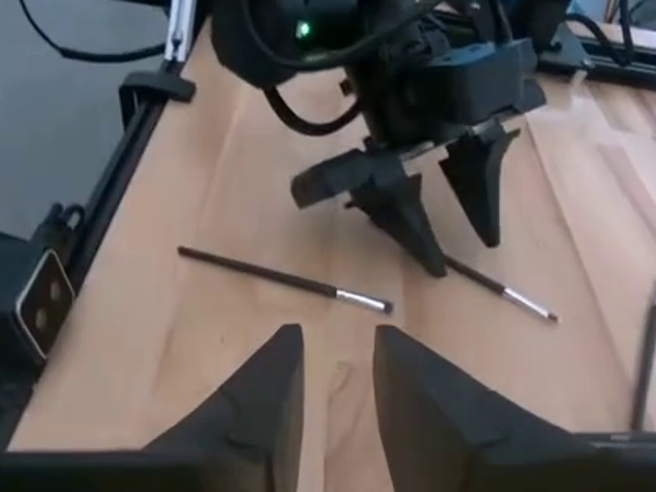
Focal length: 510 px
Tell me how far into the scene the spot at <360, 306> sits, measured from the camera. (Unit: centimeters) 31.8 cm
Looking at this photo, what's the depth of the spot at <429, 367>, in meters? 0.084 m
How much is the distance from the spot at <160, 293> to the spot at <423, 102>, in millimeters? 194 mm
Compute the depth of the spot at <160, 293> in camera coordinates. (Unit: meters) 0.297 m
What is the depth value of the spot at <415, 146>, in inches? 13.0 in
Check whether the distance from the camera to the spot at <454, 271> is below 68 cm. yep
